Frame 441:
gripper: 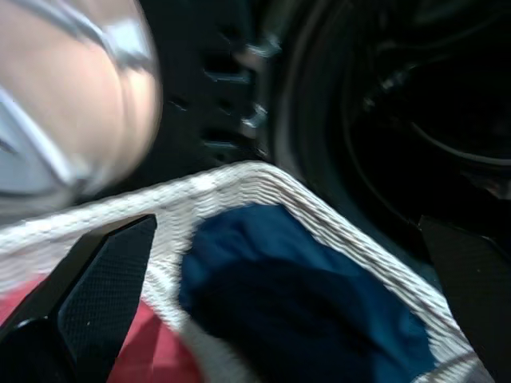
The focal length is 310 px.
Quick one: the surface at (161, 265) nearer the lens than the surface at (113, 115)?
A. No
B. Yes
A. No
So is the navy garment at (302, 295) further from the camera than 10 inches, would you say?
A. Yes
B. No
B. No
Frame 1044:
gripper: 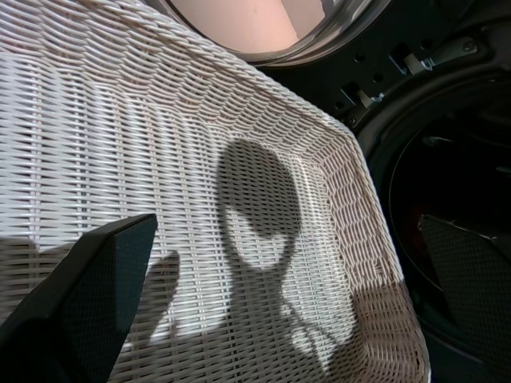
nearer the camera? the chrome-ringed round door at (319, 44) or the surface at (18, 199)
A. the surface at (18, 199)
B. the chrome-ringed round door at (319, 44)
A. the surface at (18, 199)
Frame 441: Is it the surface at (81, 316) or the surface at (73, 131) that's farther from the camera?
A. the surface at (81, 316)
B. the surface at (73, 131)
B. the surface at (73, 131)
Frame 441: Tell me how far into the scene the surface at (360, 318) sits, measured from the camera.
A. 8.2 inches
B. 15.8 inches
A. 8.2 inches
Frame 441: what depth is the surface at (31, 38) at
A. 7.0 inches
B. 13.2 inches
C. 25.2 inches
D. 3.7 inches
A. 7.0 inches
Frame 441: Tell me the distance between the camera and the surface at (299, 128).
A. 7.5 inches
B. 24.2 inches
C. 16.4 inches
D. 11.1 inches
D. 11.1 inches
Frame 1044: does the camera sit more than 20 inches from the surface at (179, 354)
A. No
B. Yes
A. No
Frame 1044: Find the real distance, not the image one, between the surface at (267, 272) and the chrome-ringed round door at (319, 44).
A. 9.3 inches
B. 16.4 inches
A. 9.3 inches
